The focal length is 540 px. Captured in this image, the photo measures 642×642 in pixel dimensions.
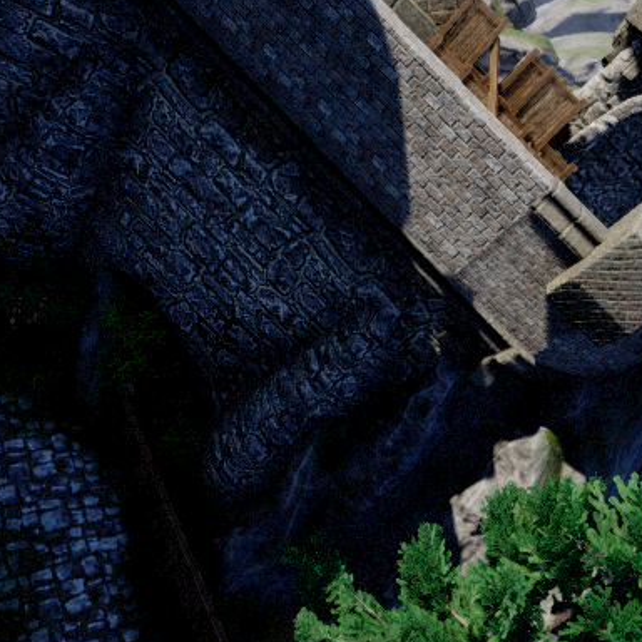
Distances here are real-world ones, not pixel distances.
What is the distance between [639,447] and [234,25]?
45.5 feet

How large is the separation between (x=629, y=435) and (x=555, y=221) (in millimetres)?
6885

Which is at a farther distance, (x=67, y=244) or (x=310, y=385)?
(x=67, y=244)

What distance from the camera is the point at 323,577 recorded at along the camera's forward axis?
8385mm

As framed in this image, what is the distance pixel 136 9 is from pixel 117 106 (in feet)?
6.92

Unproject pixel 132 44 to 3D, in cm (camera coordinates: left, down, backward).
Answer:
(407, -608, -1166)

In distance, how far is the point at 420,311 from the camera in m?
11.4

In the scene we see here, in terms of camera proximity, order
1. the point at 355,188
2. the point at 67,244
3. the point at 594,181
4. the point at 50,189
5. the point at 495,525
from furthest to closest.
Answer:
the point at 594,181
the point at 67,244
the point at 50,189
the point at 355,188
the point at 495,525

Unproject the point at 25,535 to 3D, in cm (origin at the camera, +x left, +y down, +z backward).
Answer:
(547, 397, -1088)

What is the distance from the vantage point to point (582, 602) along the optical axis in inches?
261

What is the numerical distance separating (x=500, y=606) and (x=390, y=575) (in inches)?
251

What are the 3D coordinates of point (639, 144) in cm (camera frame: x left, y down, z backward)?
(-959, -533, -1499)

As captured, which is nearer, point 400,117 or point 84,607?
point 400,117

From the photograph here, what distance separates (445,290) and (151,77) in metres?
7.98

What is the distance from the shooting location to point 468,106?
8792 millimetres

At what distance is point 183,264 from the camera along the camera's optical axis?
13654 mm

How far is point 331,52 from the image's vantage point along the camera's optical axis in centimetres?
945

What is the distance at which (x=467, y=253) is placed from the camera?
9851 mm

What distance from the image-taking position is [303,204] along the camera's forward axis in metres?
11.5

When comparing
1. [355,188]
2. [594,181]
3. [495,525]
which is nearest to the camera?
[495,525]

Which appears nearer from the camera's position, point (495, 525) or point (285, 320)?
point (495, 525)

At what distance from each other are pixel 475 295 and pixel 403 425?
3.40 m

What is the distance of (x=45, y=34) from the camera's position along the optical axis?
11.3 m
